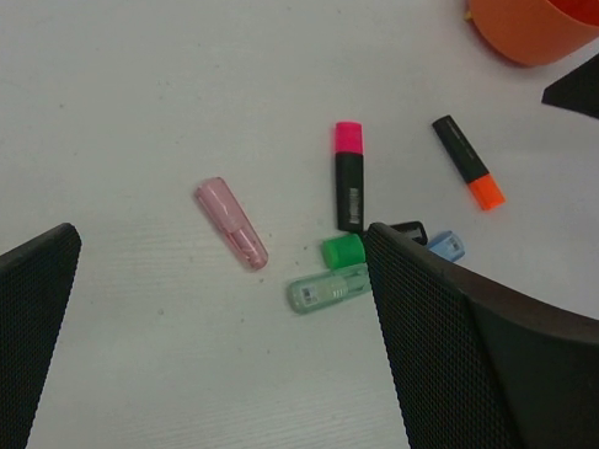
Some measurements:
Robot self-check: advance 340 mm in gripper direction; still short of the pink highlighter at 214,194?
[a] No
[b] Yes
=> [a] No
